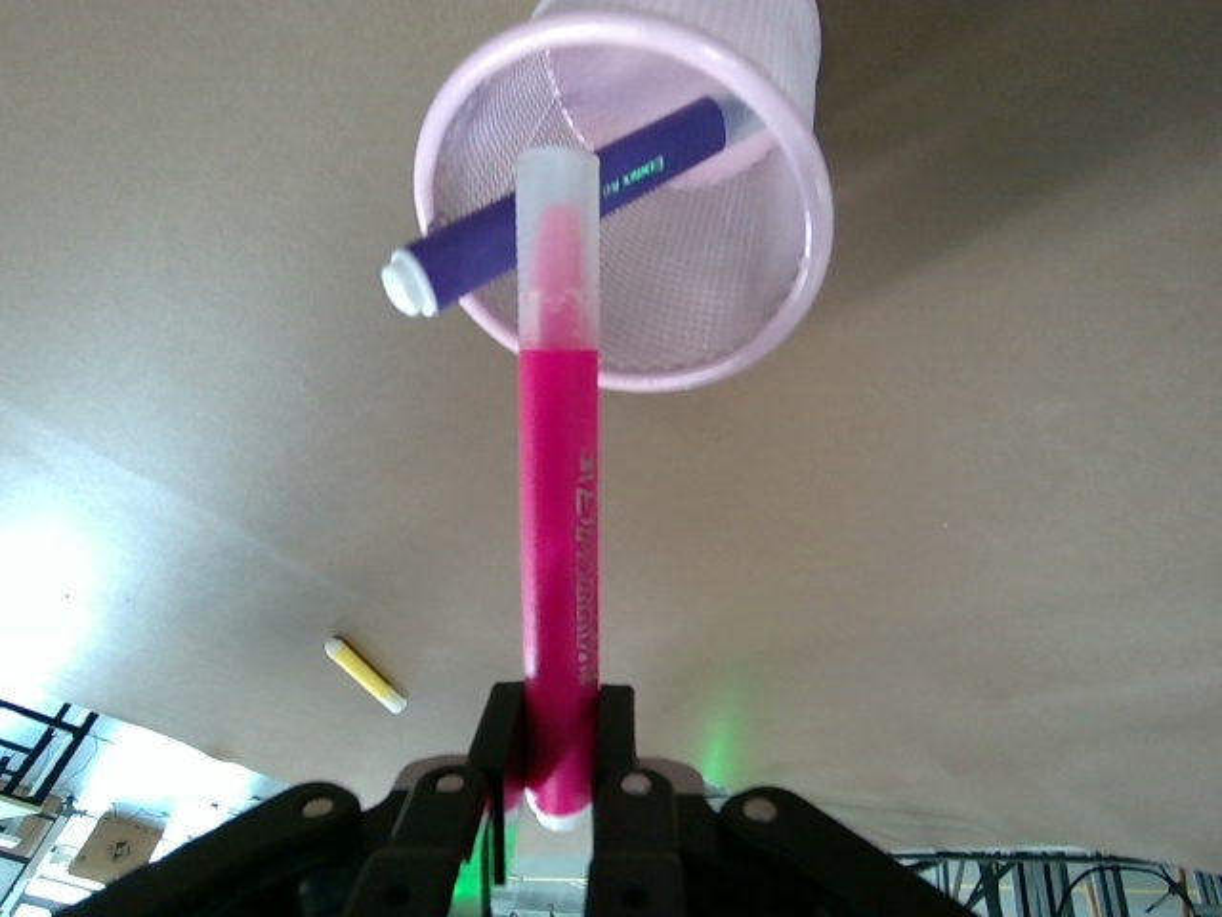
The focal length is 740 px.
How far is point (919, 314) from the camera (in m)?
0.270
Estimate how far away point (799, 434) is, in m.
0.330
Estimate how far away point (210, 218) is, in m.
0.300
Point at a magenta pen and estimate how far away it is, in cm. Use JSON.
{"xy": [558, 180], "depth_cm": 12.5}
